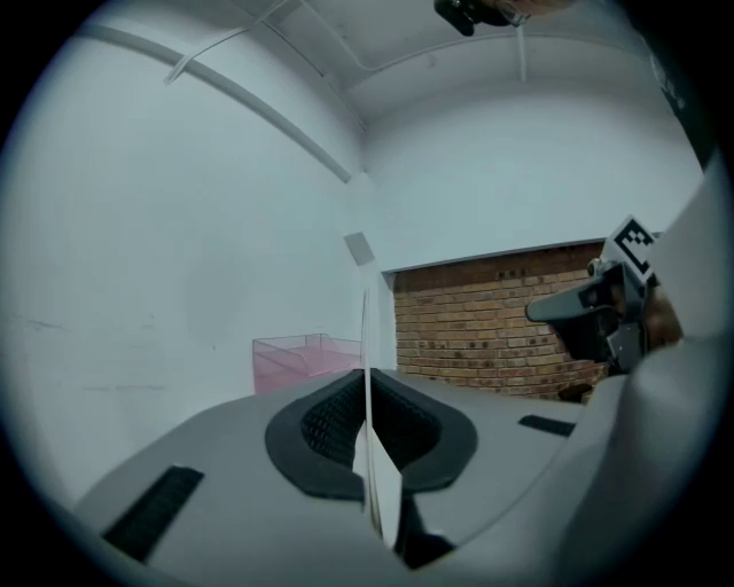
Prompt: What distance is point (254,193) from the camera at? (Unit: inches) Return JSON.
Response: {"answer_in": 22.9}

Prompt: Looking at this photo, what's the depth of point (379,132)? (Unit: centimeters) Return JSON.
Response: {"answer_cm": 128.5}

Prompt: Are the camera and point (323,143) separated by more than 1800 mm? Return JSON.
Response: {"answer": false}

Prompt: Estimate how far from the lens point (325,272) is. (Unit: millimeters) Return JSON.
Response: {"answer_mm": 904}

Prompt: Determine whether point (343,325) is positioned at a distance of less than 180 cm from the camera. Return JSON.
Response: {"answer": true}

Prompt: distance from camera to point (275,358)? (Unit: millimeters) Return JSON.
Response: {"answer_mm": 402}

